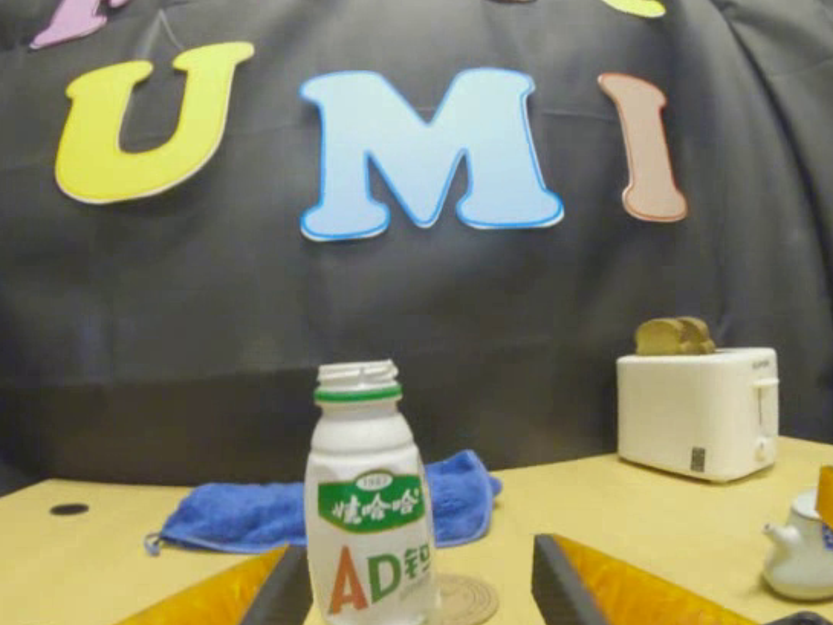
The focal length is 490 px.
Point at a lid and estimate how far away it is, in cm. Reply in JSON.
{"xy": [355, 382], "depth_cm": 21.2}
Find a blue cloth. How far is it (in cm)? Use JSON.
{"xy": [233, 515], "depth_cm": 44.1}
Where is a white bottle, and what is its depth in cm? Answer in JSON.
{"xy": [369, 508], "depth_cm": 20.0}
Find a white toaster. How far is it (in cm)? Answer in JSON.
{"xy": [694, 398], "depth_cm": 50.1}
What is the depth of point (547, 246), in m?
0.662
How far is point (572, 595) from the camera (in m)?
0.105
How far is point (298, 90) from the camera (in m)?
0.654
